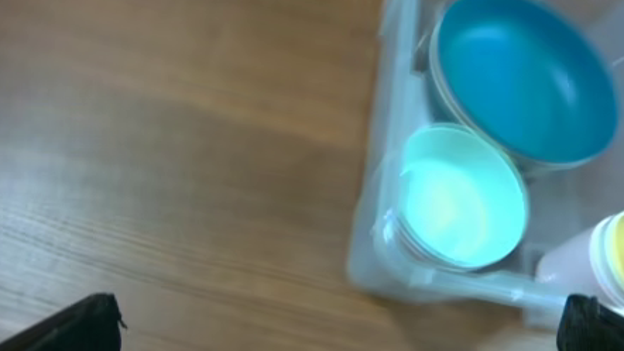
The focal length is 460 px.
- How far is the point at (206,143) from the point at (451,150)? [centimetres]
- about 21.4 cm
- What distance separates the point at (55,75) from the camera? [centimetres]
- about 40.0 cm
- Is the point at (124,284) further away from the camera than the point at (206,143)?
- no
